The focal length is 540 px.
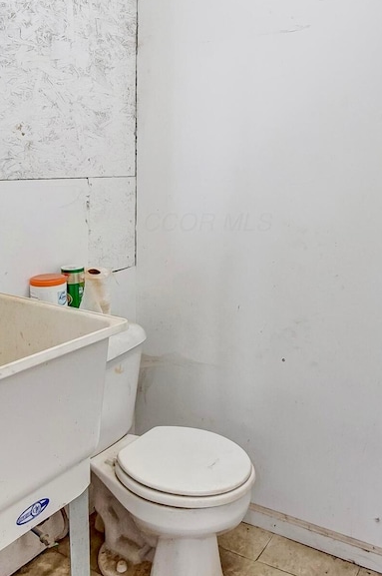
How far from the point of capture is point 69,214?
168 cm

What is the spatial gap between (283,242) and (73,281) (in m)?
0.67

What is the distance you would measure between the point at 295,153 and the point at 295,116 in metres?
0.11

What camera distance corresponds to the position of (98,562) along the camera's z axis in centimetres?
174

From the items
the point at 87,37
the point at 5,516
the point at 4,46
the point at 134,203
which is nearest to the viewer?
the point at 5,516

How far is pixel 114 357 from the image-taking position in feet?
5.13

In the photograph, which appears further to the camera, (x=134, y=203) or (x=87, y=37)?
(x=134, y=203)

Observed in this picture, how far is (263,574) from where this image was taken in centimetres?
174

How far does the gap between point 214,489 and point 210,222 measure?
2.73 ft

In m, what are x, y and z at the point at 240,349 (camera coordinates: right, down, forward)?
(0.17, 0.20, 1.86)

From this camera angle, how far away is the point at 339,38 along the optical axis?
1493mm

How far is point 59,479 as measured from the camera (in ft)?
3.65

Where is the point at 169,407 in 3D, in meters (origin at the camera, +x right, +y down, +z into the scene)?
(-0.08, 0.43, 2.06)

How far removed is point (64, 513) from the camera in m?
1.77

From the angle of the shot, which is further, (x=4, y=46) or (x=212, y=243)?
(x=212, y=243)

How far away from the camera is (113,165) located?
1.84 m

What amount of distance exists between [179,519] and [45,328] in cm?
61

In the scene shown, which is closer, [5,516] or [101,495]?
[5,516]

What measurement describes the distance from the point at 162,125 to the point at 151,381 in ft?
3.11

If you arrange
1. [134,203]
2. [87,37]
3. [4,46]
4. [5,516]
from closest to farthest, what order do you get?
1. [5,516]
2. [4,46]
3. [87,37]
4. [134,203]

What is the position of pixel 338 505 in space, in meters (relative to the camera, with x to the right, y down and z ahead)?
(0.47, 0.68, 1.78)

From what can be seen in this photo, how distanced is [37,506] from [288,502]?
1.05 m

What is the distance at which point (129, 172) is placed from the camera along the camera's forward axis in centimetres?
192
